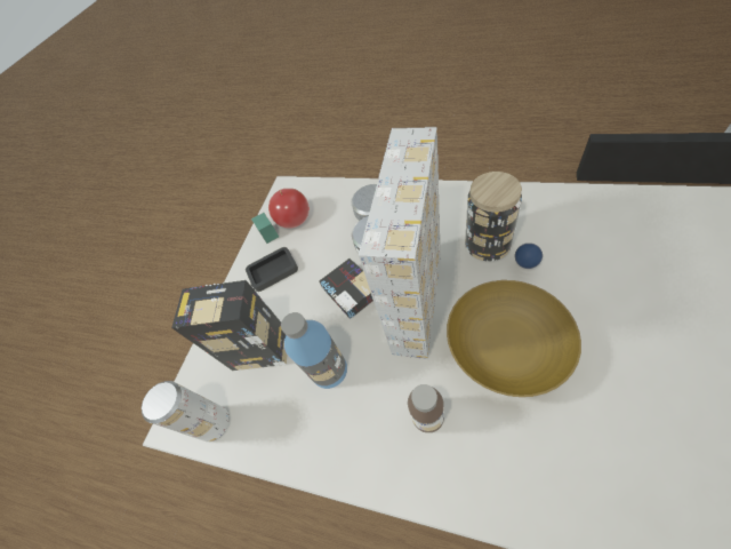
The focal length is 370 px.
1. Please compare the box @ (347,287) and the block @ (265,228) and say which is nearer to the camera.
the box
2. Point (378,203) is how far from the camera, in centimetres?
40.0cm
3. Depth estimate for the can @ (184,412), please. Use centimetres.
47.2cm
4. Depth estimate for point (512,209), please. Use centimetres.
54.3cm
5. between point (482,78) and point (729,520) which is further from camera
point (482,78)
6. Tell me how far into the scene point (104,360) sits, measured from the camera. Use centimetres.
155.3cm
7. I need the actual distance from point (729,520) to the box @ (347,287), not the on-screen one. Use centimetres.
54.5cm
8. Is the distance from the camera to point (414,343) smaller than the distance from the camera to point (377,138)?
yes
